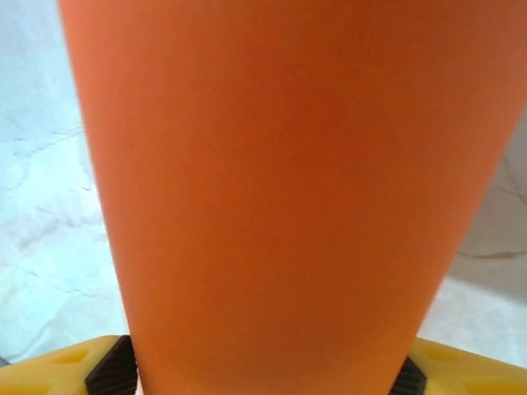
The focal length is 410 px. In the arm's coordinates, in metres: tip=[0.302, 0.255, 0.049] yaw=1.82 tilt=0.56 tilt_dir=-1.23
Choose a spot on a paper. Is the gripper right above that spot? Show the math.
Paper: at (284, 158)
Going straight down, the gripper lands at: (254, 355)
Offset right in the image ≈ 0.013 m
Offset up in the image ≈ 0.056 m
Image right, in the arm's axes = (cos(yaw), sin(yaw)) = (cos(1.82), sin(1.82)) = (-0.247, 0.969)
Image up, in the arm's axes = (-sin(yaw), cos(yaw)) = (-0.969, -0.247)
Move = offset right × image right + offset up × image up = 0.013 × (-0.247, 0.969) + 0.056 × (-0.969, -0.247) = (-0.057, -0.001) m
Target = tip + move = (0.302, 0.255) + (-0.057, -0.001) = (0.245, 0.254) m
Distance to move = √((-0.057)² + (-0.001)²) = 0.057 m
Lined up (within 0.02 m)? 0.057 ≥ 0.02, so no
